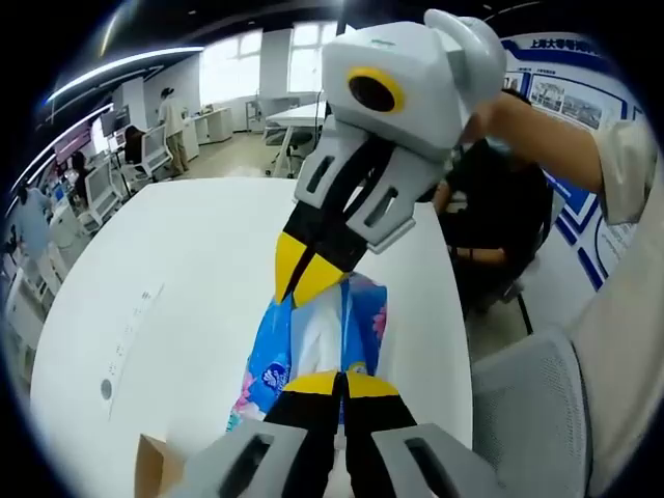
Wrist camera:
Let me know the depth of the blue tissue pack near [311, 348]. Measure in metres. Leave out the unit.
0.129

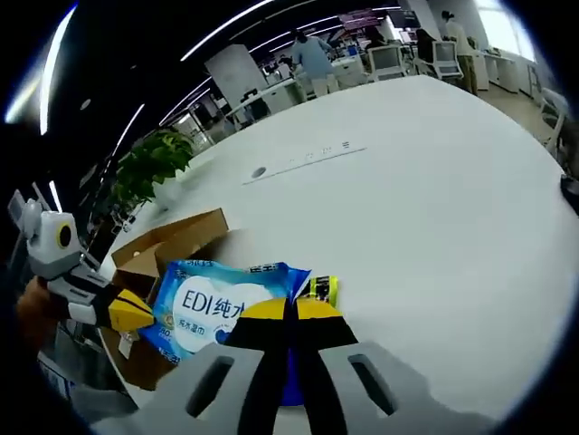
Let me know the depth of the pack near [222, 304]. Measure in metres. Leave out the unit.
0.133

